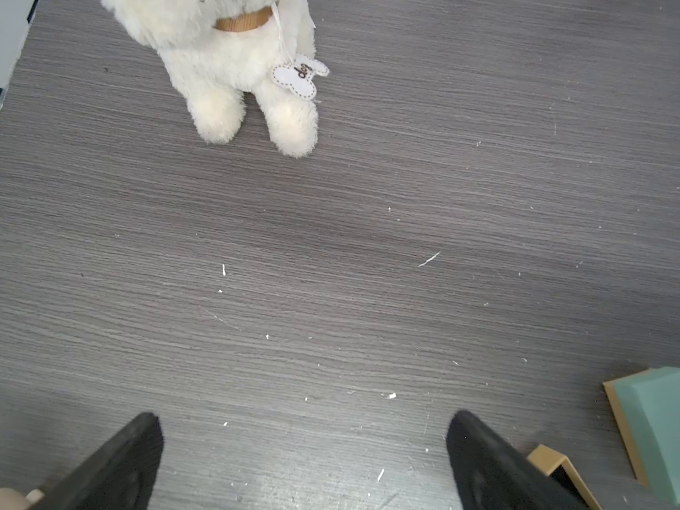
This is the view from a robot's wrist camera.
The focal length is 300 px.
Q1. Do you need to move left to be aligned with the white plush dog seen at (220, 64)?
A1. Yes

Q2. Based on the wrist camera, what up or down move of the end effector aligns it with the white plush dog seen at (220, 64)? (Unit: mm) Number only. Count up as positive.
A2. 107

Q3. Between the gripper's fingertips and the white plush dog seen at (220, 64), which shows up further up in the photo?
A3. The white plush dog seen at (220, 64)

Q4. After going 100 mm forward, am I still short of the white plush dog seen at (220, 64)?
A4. Yes

